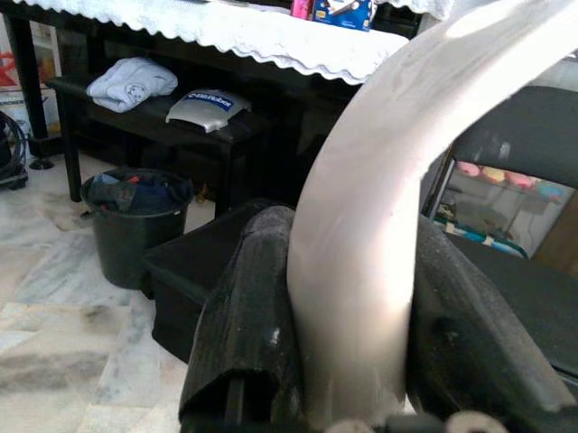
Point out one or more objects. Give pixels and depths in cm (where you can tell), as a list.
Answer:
- dark wooden bench (183, 126): 93.7 cm
- lace-edged white tablecloth (227, 36)

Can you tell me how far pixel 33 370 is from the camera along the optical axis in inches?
30.42

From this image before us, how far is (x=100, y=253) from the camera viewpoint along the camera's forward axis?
95.7cm

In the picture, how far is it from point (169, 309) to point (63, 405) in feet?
0.859

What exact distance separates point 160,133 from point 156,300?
1.472ft

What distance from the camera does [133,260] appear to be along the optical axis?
3.055ft

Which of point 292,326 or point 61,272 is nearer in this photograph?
point 292,326

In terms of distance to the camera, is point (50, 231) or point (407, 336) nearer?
point (407, 336)

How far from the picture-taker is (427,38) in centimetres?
7.1

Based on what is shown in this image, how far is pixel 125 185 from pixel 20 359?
44.5 centimetres

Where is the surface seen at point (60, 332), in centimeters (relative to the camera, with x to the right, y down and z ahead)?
(-53.5, 28.6, 84.8)

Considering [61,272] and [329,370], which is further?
[61,272]

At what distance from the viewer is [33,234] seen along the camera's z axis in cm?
110.9

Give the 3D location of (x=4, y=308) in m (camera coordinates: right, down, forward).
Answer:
(-0.686, 0.238, 0.875)

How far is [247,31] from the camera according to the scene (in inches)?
34.44

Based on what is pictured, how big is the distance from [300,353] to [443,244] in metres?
0.034

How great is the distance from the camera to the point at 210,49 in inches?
36.68

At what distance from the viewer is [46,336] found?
2.739 ft
